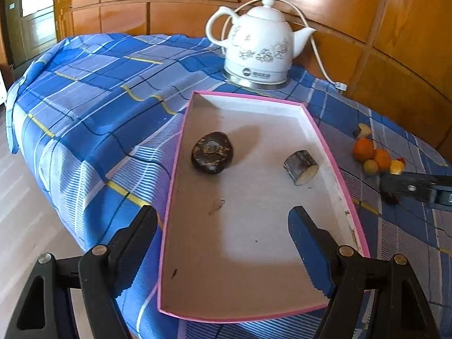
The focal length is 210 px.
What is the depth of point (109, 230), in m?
0.18
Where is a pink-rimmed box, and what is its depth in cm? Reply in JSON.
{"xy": [232, 265], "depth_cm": 16.2}
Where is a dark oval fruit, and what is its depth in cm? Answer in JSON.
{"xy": [213, 150], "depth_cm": 22.6}
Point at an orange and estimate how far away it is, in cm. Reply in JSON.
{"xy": [362, 150], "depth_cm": 27.5}
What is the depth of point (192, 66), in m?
0.45
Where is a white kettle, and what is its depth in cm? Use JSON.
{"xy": [261, 43], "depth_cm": 35.4}
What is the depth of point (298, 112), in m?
0.33
